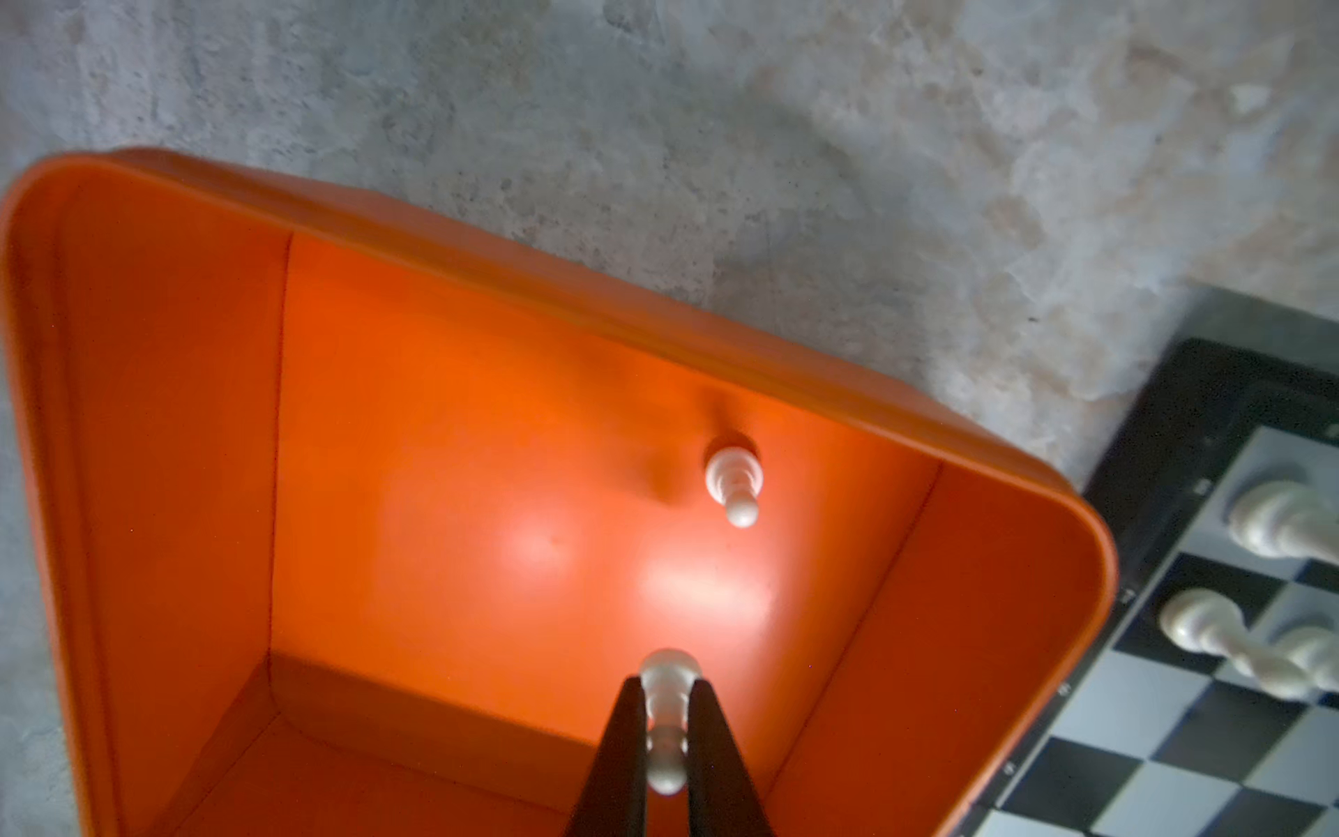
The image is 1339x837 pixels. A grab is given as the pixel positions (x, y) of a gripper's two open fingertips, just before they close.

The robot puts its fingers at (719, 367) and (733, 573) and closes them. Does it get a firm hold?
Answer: No

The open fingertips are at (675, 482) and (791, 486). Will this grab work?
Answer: Yes

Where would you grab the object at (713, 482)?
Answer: [[644, 448], [824, 502]]

